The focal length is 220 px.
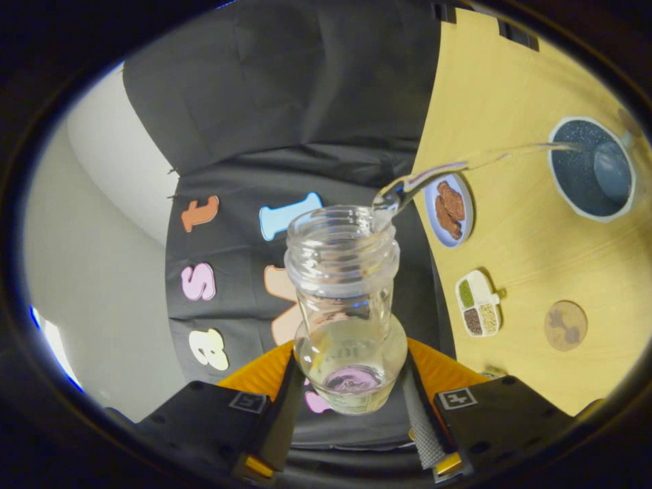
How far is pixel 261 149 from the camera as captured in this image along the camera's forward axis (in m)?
0.903

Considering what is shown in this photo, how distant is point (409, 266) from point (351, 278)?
2.429 ft

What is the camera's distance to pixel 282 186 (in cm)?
92.4

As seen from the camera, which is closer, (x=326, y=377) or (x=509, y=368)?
(x=326, y=377)

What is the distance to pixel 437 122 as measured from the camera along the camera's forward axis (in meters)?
0.413

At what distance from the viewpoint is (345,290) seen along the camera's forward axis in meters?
0.078

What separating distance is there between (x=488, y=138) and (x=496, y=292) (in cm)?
32.2

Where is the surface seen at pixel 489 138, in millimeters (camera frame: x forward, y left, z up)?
(261, -266, 214)

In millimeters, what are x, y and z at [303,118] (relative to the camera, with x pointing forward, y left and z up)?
(737, 108, 562)

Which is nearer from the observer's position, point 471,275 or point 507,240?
point 507,240

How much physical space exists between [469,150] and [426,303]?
1.969ft

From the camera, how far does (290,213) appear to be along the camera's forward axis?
2.944ft

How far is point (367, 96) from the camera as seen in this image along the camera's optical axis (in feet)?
1.994

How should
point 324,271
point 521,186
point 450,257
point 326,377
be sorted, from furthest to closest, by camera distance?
point 450,257, point 521,186, point 326,377, point 324,271

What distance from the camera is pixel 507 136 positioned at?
0.214 m

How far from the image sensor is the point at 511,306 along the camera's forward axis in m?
0.265

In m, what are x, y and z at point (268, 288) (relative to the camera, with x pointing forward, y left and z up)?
(0.824, 0.224, -0.192)

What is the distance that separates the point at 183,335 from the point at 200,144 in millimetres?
1042

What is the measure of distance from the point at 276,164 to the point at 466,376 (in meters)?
1.029

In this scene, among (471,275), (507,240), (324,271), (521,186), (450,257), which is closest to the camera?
(324,271)

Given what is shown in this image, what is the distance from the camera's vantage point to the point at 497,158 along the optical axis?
0.257m

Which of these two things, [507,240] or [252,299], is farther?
[252,299]

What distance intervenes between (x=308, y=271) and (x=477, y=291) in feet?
1.410
